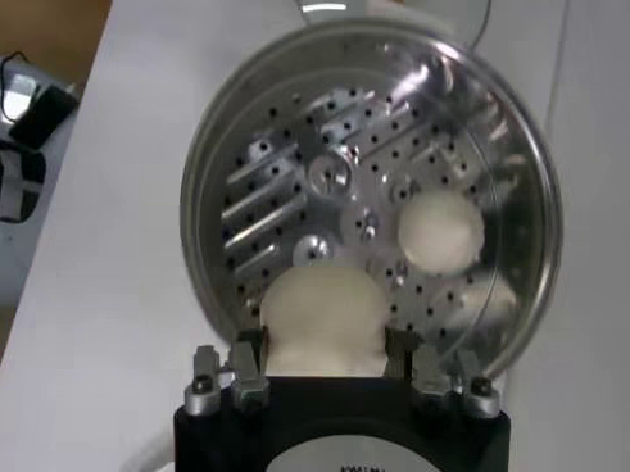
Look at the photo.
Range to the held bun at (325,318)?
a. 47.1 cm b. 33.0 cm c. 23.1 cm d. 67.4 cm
c. 23.1 cm
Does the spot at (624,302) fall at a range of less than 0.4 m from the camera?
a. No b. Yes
a. No
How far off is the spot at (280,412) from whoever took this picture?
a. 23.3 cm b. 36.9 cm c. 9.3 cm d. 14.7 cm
d. 14.7 cm
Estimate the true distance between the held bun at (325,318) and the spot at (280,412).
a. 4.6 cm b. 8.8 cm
b. 8.8 cm
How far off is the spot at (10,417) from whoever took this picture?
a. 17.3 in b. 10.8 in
a. 17.3 in
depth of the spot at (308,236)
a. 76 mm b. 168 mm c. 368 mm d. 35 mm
c. 368 mm
